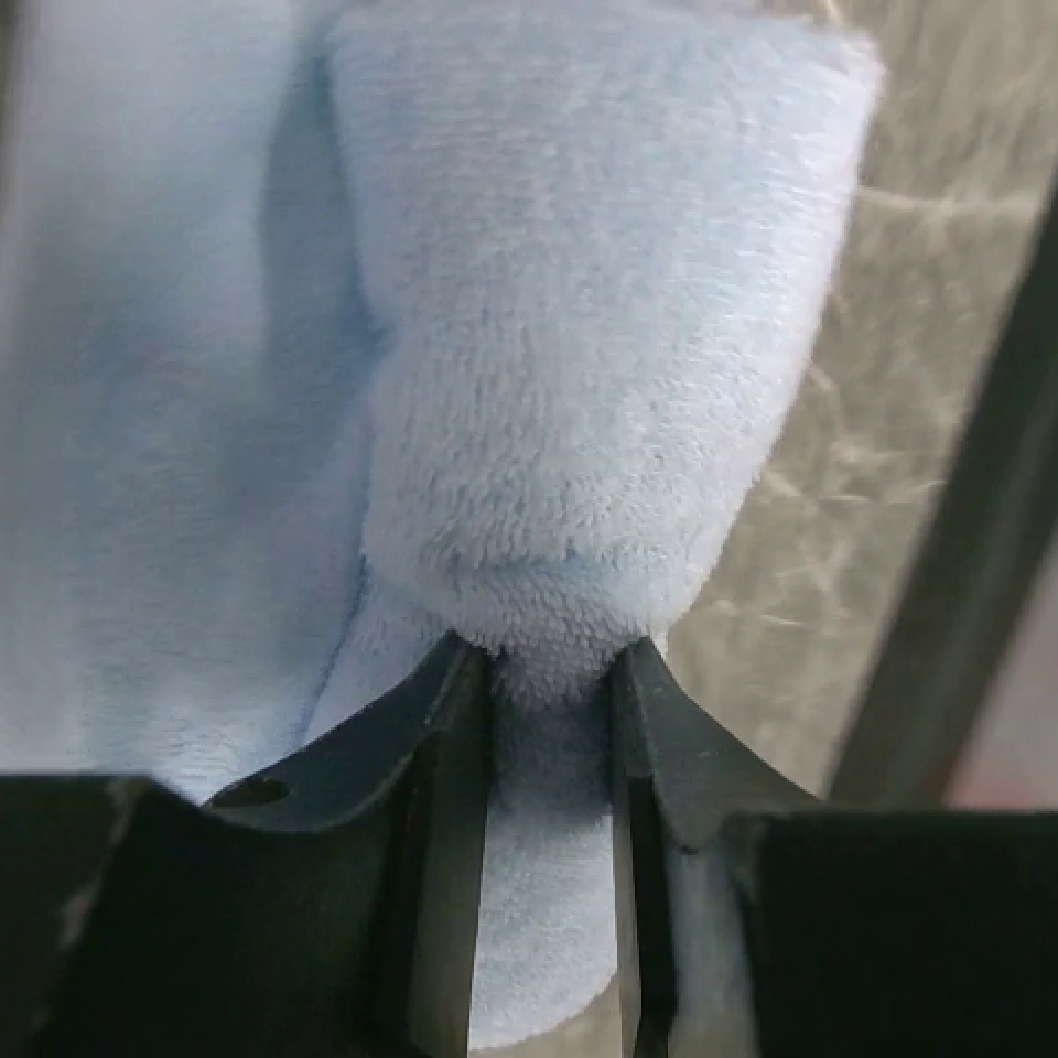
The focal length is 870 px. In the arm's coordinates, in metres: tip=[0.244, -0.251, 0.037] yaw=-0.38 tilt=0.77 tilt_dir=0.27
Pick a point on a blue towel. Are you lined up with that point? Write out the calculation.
Blue towel: at (400, 318)
Going straight down, the gripper lands at: (459, 564)
Error right in the image ≈ -0.022 m
Error up in the image ≈ 0.057 m
Image right, in the arm's axes = (cos(yaw), sin(yaw)) = (cos(-0.38), sin(-0.38)) = (0.929, -0.371)
Image up, in the arm's axes = (-sin(yaw), cos(yaw)) = (0.371, 0.929)
Move = error right × image right + error up × image up = -0.022 × (0.929, -0.371) + 0.057 × (0.371, 0.929) = (0.001, 0.061) m
New position = tip + move = (0.244, -0.251) + (0.001, 0.061) = (0.245, -0.190) m
Distance to move = √(0.001² + 0.061²) = 0.061 m
Lined up (within 0.02 m)? 0.061 ≥ 0.02, so no
